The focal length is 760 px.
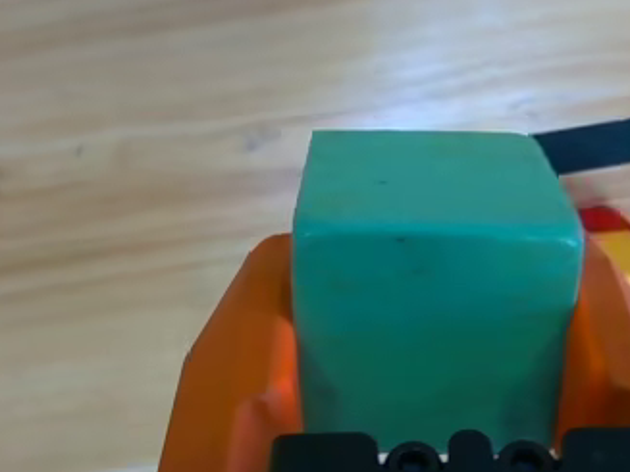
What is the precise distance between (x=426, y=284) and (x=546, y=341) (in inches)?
0.83

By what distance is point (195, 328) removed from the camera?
1.111ft

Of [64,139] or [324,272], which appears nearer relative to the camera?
[324,272]

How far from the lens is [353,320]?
112 mm

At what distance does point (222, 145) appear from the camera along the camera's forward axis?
1.017 ft

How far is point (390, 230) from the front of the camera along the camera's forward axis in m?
0.10

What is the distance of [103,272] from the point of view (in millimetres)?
329

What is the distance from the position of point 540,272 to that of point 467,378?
21mm

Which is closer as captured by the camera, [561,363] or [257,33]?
[561,363]

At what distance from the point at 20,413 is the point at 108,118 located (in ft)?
0.47

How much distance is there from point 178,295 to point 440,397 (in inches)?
9.02

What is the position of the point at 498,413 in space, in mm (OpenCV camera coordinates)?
(29, 28, 118)

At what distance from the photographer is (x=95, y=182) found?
31.5 cm

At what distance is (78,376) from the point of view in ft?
1.14

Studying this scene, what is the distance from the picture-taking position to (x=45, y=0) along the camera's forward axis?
289mm

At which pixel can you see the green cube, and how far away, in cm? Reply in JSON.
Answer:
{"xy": [430, 280], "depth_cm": 10.8}

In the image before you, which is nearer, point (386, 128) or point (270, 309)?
point (270, 309)

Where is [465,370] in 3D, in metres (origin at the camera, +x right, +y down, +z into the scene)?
(0.023, 0.021, 0.115)
